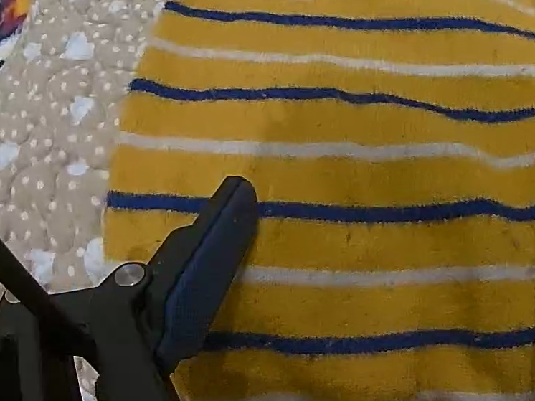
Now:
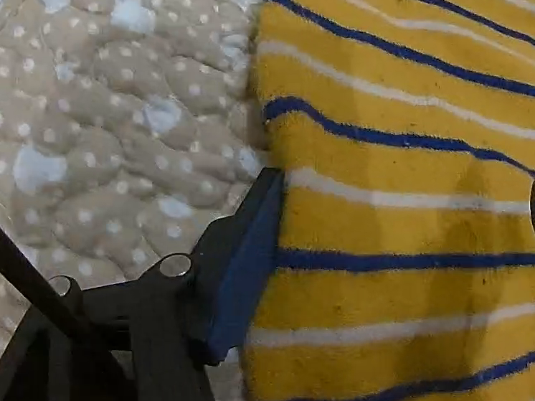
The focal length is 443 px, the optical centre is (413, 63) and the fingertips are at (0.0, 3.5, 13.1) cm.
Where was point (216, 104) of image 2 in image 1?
[122, 94]
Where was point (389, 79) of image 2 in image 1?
[272, 45]
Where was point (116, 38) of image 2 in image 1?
[64, 66]
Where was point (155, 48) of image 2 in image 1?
[88, 66]
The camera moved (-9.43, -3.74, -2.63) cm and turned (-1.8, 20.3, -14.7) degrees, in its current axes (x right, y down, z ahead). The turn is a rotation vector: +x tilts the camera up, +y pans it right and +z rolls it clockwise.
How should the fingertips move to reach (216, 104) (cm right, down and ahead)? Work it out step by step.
Match in image 1: (122, 94)
Lens distortion: too large to triangulate
Depth ≈ 12.3 cm
Right of the camera ≈ -5.9 cm
Down from the camera ≈ 1.2 cm
From the fingertips = (right, down, depth) − fingertips = (-5.9, 1.2, 12.3) − (0.0, 3.5, 13.1) = (-5.9, -2.3, -0.8) cm
Would closing now pinch that exact spot? no
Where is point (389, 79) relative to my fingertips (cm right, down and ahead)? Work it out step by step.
Match in image 1: (272, 45)
Lens distortion: small
Without the rotation = (272, 45) rotated by (1.8, -20.3, 14.7) degrees = (83, -40)
Shift in x = 83 − 389 = -306 px
Pixels from centre = 83 − 413 = -330 px
Depth = (focal length × move right − pixels from centre × move ahead) / shift = (443 × (-9.43) − (-330) × (-2.63)) / (-306) = (-4177.49 − 867.9) / (-306) = -5045.39 / (-306) = 16.5 cm
Right of the camera = (x − centre x) × depth / focal length = (389 − 413) × 16.5 / 443 = -0.9 cm
Down from the camera = (y − centre y) × depth / focal length = (79 − 63) × 16.5 / 443 = 0.6 cm
From the fingertips = (right, down, depth) − fingertips = (-0.9, 0.6, 16.5) − (0.0, 3.5, 13.1) = (-0.9, -2.9, 3.4) cm
Would closing now pinch that exact spot? no
